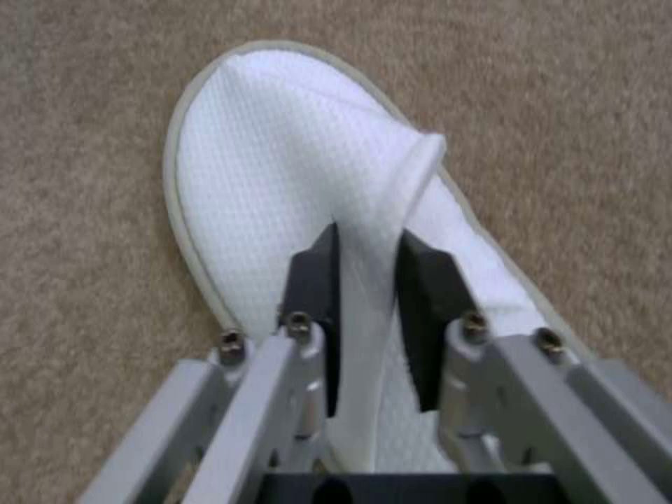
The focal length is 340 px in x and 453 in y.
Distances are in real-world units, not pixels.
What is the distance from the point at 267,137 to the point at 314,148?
0.091 feet

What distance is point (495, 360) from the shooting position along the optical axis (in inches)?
2.86

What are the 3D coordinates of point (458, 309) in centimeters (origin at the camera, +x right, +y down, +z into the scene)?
(3.2, 1.2, 8.8)

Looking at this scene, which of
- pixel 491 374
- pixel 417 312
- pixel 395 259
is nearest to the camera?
pixel 491 374

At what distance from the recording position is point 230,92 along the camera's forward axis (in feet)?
0.55

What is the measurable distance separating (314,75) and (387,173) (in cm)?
6.9

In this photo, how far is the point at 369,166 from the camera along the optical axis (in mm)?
126

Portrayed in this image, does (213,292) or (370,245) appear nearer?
(370,245)

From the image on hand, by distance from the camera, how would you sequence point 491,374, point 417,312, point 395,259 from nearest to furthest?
point 491,374 < point 417,312 < point 395,259

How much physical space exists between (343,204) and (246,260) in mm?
51

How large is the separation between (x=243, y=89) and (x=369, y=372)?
11.5 cm

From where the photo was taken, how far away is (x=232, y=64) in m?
0.17

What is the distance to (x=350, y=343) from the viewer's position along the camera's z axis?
0.13 metres

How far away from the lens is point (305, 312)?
0.09 meters

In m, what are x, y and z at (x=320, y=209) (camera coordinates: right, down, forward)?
(-0.006, -0.012, 0.139)

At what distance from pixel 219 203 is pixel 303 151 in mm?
47

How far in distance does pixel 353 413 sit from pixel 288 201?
7.2 cm

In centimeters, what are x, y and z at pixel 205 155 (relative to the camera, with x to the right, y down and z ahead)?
(-6.5, -3.5, 16.8)

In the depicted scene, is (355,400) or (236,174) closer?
(355,400)

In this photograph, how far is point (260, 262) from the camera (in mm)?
150

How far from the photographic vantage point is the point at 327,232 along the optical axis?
125mm

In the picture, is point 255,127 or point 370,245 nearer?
point 370,245

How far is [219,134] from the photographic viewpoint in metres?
0.17
